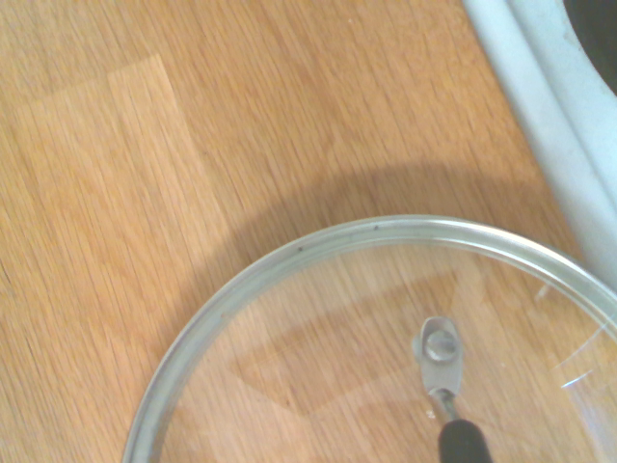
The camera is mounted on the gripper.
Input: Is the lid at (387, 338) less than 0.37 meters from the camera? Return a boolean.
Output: True
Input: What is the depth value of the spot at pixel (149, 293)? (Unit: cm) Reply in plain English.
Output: The distance between the lens and the spot at pixel (149, 293) is 20 centimeters.
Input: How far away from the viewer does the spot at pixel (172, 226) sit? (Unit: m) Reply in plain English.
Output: Measured from the camera, the spot at pixel (172, 226) is 0.20 meters away.
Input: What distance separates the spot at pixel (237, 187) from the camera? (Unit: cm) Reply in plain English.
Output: Relative to the camera, the spot at pixel (237, 187) sits at a depth of 20 centimeters.
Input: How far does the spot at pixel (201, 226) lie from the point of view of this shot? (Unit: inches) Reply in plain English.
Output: The depth of the spot at pixel (201, 226) is 8 inches.
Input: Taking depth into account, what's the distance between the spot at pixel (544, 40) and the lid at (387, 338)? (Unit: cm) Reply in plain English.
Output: The spot at pixel (544, 40) and the lid at (387, 338) sit about 12 centimeters from each other.
